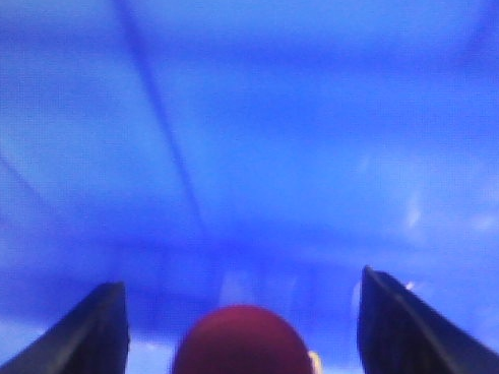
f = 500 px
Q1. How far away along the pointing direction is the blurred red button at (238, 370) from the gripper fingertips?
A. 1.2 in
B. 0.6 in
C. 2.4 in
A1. B.

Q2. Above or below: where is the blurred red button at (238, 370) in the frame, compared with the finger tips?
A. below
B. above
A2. A.

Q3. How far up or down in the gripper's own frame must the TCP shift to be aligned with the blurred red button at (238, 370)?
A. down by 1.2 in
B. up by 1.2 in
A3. A.

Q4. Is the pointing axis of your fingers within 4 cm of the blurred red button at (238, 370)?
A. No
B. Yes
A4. B.

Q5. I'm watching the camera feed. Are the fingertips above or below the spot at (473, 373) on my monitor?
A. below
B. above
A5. B.

